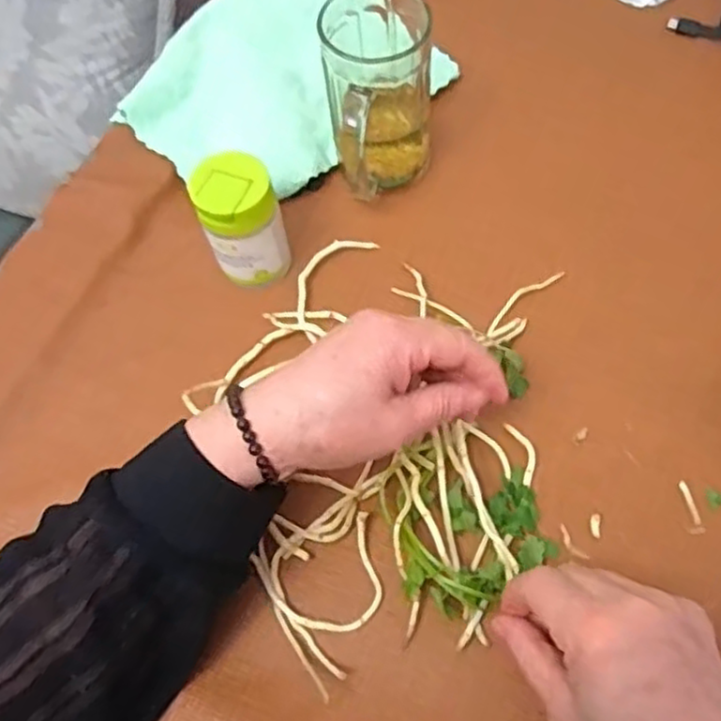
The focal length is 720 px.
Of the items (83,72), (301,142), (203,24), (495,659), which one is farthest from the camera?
(83,72)

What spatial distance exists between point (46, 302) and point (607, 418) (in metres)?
0.37

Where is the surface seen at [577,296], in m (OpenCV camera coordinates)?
(0.147, -0.043, 0.481)

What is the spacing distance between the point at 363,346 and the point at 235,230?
15.8cm

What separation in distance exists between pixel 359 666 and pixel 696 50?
54.4cm

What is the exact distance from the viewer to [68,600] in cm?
31.4

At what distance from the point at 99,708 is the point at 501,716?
0.625 feet

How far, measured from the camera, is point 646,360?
452 millimetres

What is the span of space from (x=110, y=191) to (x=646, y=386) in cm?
39.7

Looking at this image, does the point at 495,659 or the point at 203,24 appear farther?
the point at 203,24

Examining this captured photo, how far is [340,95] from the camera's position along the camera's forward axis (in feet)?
1.52

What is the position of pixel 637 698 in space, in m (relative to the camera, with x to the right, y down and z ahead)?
(0.109, 0.134, 0.274)

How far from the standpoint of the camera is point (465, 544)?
0.40m

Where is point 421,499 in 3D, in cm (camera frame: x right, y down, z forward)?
(3.4, 7.7, 39.7)

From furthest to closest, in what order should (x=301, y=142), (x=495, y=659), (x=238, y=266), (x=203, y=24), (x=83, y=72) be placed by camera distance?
(x=83, y=72)
(x=203, y=24)
(x=301, y=142)
(x=238, y=266)
(x=495, y=659)

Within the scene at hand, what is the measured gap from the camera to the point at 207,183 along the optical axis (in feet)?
1.48

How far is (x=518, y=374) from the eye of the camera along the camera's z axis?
43.9 cm

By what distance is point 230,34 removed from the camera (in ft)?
1.99

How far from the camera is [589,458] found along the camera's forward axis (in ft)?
1.39

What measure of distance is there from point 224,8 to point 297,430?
457 mm

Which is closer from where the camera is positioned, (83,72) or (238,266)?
(238,266)

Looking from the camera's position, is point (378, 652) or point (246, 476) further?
point (378, 652)

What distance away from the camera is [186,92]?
58.2 cm
